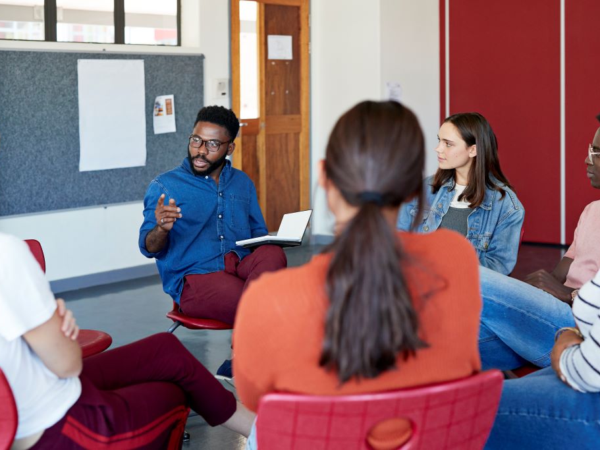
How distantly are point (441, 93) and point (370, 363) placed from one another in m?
5.87

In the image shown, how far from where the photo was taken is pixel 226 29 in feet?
18.4

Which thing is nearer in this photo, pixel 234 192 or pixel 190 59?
pixel 234 192

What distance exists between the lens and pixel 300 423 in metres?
1.20

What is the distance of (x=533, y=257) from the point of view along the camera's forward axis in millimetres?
5832

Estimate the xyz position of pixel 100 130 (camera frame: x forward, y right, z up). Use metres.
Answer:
(4.91, -1.24, 0.58)

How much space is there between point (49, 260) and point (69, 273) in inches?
6.4

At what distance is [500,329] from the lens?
213 centimetres

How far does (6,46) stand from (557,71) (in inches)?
159

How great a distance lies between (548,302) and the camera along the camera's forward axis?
2.12m

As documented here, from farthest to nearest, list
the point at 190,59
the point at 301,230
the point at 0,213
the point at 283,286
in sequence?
the point at 190,59 > the point at 0,213 > the point at 301,230 > the point at 283,286

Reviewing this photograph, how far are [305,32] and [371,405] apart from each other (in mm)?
5400

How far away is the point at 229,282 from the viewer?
2.78 m

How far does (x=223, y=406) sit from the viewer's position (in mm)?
1854

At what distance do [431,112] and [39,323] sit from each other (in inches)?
224

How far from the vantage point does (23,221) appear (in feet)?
15.1

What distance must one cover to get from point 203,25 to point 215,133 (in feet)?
8.98

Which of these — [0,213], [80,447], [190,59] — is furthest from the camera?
[190,59]

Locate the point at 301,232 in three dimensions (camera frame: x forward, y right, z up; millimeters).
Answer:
(2746, 7, -27)

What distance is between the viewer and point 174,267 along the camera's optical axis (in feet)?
9.39

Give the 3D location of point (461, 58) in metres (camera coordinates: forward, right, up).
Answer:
(6.66, 1.35, 1.39)

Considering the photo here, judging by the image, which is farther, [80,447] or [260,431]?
[80,447]

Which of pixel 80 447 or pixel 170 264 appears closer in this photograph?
pixel 80 447
